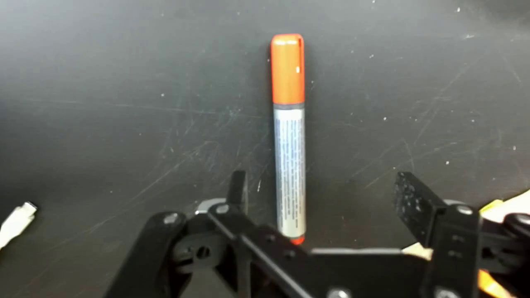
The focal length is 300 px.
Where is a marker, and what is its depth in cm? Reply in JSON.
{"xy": [289, 145], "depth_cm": 17.8}
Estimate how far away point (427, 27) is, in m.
0.177
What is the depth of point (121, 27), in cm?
16.7
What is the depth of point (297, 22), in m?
0.172
